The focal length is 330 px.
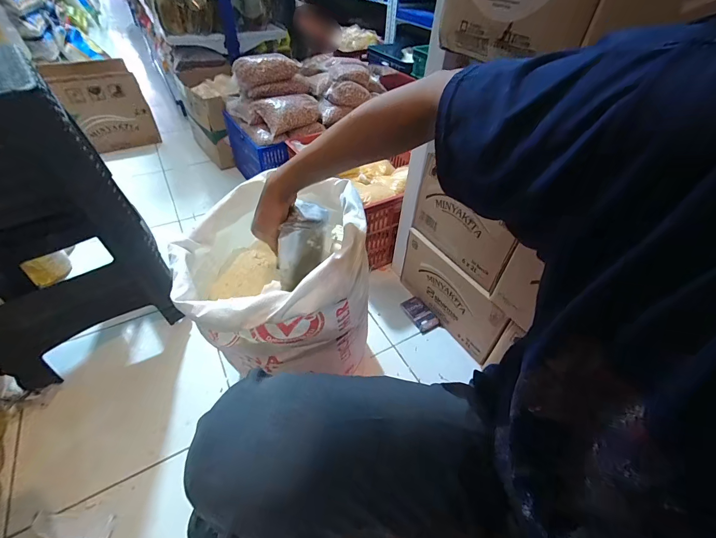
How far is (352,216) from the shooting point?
0.51 m

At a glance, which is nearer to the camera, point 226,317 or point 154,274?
point 226,317

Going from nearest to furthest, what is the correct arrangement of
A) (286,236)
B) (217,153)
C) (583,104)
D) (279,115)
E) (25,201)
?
(583,104), (286,236), (25,201), (279,115), (217,153)

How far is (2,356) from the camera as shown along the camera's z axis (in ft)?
2.09

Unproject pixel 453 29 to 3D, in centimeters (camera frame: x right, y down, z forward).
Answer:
(15.6, -39.0, 53.1)

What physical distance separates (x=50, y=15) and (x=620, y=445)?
293.2 cm

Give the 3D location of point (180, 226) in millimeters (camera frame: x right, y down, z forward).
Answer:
(-643, -154, 1184)

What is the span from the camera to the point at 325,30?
7.373ft

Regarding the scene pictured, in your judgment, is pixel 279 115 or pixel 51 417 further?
pixel 279 115

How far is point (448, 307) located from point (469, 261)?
0.527ft

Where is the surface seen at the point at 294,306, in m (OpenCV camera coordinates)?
(-0.080, 0.047, 0.413)

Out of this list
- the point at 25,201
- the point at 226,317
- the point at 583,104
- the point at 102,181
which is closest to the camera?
the point at 583,104

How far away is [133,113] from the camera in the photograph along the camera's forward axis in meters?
1.46

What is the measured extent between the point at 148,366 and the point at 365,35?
2300mm

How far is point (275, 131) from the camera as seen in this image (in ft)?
3.59

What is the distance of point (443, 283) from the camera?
0.84 meters

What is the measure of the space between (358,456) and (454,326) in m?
0.68

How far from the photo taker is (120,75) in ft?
4.48

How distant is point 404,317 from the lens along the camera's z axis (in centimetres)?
91.7

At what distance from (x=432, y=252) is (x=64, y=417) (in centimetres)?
89.5

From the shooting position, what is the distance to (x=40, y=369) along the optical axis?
686mm

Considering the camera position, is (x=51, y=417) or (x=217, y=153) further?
(x=217, y=153)

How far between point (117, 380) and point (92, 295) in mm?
209
